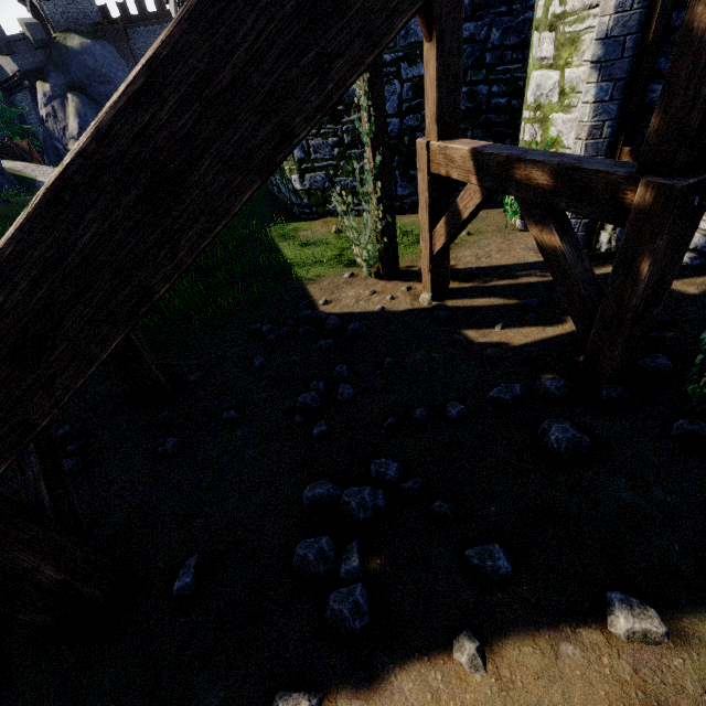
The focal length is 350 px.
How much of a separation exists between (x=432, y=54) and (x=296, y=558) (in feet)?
17.8

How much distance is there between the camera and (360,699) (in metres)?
1.68

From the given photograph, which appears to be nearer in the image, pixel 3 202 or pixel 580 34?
pixel 580 34

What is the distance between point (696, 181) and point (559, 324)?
270 centimetres

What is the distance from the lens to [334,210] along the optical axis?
429 inches

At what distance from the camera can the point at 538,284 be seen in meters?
6.00

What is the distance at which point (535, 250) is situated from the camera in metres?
7.10

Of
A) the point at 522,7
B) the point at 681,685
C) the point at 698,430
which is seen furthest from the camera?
the point at 522,7

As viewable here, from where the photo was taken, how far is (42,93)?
35.3 meters

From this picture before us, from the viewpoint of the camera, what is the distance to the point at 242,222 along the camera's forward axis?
1227 centimetres

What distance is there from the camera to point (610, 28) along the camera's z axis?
476 centimetres

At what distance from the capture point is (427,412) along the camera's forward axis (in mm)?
3820

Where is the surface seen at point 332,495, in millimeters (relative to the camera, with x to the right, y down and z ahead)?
(-173, 1210, 2990)

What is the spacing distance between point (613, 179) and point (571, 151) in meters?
3.99

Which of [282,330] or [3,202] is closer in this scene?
[282,330]

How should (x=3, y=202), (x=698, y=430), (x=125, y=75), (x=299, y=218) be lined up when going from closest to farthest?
1. (x=698, y=430)
2. (x=299, y=218)
3. (x=3, y=202)
4. (x=125, y=75)

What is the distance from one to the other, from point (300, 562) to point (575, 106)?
803 cm

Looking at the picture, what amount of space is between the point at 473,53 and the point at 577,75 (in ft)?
13.9

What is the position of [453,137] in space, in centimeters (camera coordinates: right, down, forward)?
(135, -289, 474)

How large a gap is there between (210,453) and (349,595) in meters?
2.63

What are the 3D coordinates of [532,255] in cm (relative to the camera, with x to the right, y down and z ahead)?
(354, -193, 696)

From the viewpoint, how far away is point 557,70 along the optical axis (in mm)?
6203

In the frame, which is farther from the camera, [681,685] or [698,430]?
[698,430]
